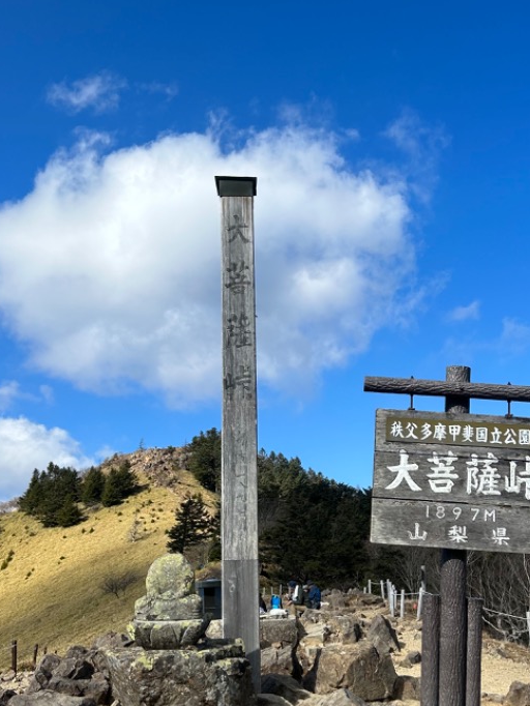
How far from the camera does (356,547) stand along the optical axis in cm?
4098

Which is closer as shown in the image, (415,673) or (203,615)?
(203,615)

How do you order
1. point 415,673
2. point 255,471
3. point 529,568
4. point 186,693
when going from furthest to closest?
point 529,568
point 415,673
point 255,471
point 186,693

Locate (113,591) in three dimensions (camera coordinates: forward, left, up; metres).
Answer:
(34.74, 7.25, -11.53)

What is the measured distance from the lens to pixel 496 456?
7442 mm

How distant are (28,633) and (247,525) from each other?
27103 millimetres

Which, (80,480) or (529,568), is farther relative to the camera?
(80,480)

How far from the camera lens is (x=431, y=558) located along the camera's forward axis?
37590 millimetres

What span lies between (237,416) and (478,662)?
14.6ft

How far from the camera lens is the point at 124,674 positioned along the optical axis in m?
7.37

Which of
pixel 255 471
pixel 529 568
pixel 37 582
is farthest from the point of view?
pixel 37 582

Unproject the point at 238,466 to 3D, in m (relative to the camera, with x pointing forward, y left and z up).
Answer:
(9.86, 0.35, -1.58)

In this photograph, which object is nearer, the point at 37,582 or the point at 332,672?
the point at 332,672

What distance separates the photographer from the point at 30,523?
185 feet

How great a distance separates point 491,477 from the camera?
741 cm

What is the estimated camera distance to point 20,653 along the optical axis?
2965cm

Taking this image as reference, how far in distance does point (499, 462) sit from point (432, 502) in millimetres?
850

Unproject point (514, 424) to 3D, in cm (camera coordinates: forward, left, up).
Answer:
(753, -273, -79)

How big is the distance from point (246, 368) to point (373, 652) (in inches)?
185

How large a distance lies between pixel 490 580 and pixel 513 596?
2.31 metres

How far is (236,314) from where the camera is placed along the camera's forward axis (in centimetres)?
1043

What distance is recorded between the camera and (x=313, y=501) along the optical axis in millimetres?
48813

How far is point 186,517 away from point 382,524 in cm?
3454
